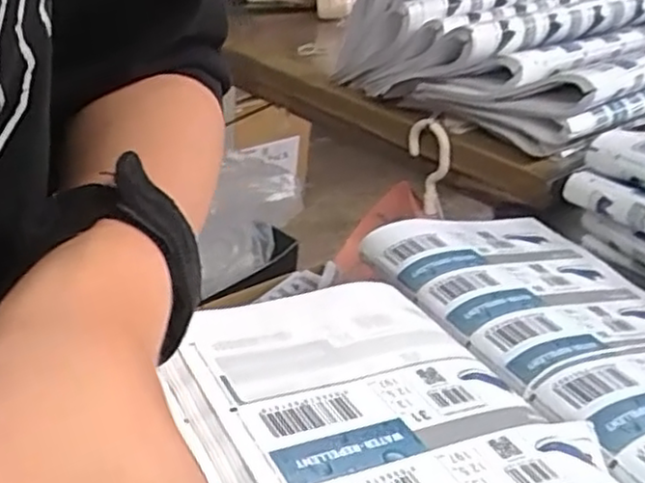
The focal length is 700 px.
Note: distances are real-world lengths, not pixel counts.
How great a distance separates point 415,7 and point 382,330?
1.057 ft

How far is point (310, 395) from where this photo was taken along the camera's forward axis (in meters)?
0.264

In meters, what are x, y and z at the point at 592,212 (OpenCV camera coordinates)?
(0.168, -0.017, 0.462)

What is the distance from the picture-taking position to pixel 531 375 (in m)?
0.321

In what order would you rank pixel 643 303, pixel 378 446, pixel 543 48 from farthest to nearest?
pixel 543 48
pixel 643 303
pixel 378 446

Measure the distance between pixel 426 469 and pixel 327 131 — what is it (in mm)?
477

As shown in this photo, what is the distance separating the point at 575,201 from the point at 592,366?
0.539 feet

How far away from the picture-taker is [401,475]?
233 mm

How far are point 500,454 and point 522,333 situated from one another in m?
0.102

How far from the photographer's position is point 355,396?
267 millimetres

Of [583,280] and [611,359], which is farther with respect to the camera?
[583,280]

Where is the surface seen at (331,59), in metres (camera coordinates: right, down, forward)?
(0.009, -0.212, 0.844)

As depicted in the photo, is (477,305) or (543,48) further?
(543,48)

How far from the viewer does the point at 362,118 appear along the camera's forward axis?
2.094 ft

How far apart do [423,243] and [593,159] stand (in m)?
0.134

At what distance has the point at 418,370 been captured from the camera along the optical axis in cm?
28.7

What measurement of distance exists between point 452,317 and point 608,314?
0.273 ft

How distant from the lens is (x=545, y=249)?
17.48 inches

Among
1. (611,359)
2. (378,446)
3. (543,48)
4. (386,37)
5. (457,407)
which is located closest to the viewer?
(378,446)

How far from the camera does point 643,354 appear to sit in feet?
1.122

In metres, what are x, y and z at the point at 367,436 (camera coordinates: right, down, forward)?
(0.016, 0.069, 0.246)

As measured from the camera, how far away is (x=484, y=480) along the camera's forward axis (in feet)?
0.775

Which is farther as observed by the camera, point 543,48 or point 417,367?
point 543,48
